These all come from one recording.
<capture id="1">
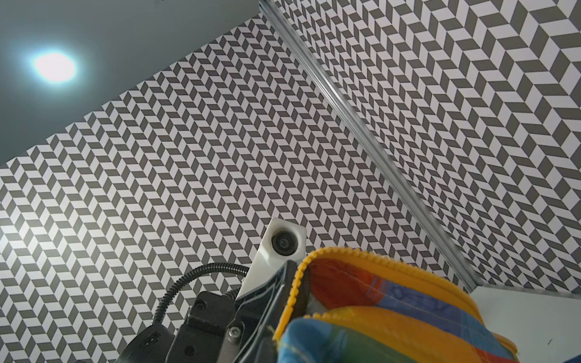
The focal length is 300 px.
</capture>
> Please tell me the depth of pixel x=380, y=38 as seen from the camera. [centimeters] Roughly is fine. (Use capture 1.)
approximately 65 centimeters
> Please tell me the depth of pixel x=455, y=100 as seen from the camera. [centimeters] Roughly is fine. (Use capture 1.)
approximately 60 centimeters
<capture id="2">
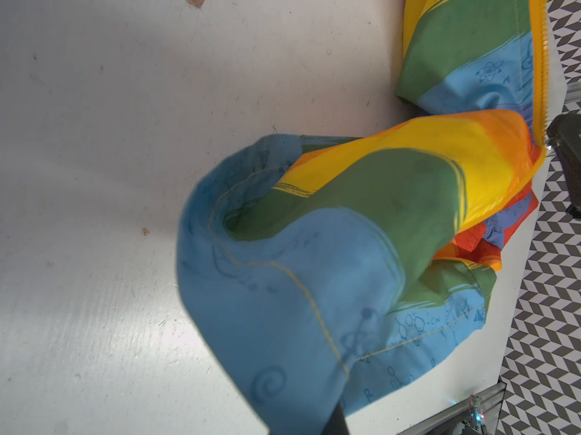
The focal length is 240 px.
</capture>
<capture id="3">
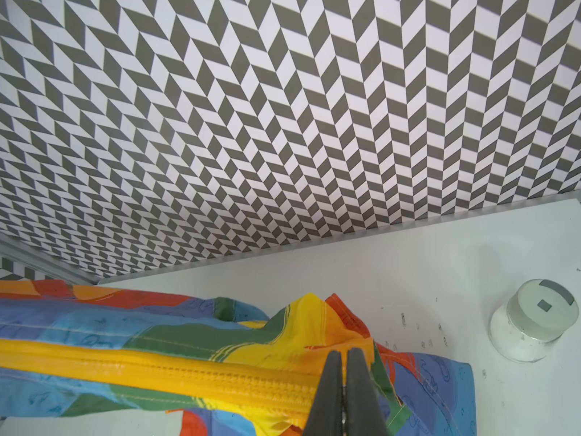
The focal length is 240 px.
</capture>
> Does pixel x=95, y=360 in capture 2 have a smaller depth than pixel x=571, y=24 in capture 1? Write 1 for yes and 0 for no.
1
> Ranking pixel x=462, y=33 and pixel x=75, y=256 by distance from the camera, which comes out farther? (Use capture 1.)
pixel x=75, y=256
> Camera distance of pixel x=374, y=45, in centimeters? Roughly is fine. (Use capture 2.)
approximately 24 centimeters
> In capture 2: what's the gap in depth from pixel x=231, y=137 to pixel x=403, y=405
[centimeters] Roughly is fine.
approximately 15 centimeters
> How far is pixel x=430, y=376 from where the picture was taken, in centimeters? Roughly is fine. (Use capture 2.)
approximately 35 centimeters
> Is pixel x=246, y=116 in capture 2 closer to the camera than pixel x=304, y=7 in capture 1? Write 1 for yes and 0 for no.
1
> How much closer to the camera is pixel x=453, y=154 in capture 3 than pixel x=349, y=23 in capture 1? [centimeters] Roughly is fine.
34 centimeters
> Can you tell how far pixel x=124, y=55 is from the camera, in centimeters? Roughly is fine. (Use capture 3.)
approximately 35 centimeters
